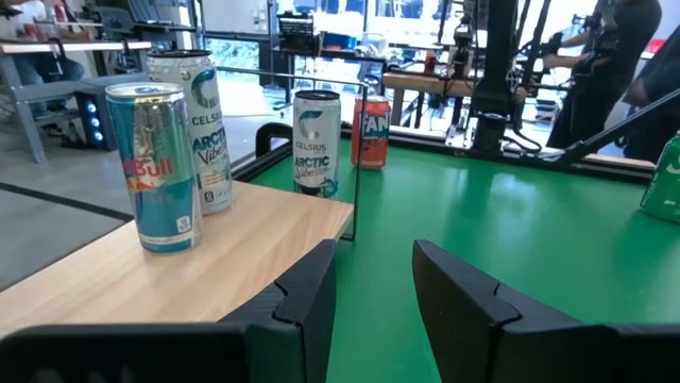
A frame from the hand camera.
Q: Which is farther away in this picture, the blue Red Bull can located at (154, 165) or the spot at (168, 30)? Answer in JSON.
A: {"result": "spot at (168, 30)"}
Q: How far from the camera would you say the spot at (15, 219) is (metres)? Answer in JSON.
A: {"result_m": 2.04}
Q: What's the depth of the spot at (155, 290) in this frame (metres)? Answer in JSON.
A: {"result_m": 0.26}
